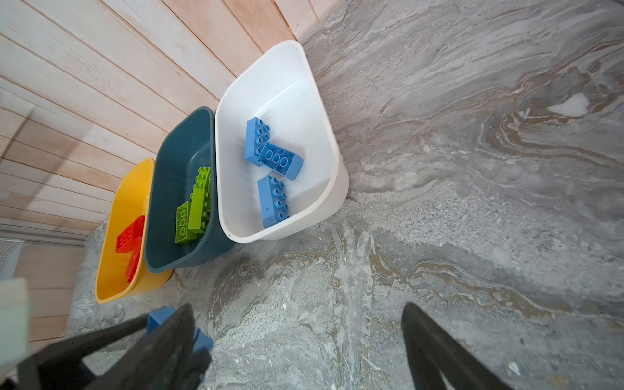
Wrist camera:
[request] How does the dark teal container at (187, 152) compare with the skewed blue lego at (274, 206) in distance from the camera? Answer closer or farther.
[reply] Farther.
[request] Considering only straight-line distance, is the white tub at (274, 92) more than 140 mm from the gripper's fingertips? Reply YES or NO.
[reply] YES.
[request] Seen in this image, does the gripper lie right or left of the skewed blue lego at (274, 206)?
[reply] Right.
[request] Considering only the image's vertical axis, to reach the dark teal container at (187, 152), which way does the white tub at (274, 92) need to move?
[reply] Down.
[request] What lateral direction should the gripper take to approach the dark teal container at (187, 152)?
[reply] Left.
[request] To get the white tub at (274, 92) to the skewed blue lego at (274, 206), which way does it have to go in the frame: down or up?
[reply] Down.
